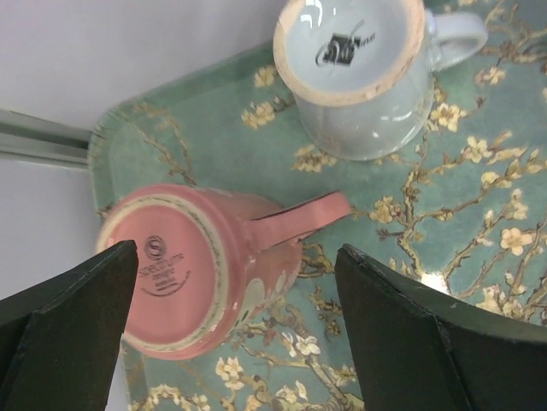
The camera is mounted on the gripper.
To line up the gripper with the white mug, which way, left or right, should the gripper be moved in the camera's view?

right

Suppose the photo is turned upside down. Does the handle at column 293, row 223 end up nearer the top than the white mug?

yes

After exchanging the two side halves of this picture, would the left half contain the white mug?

yes

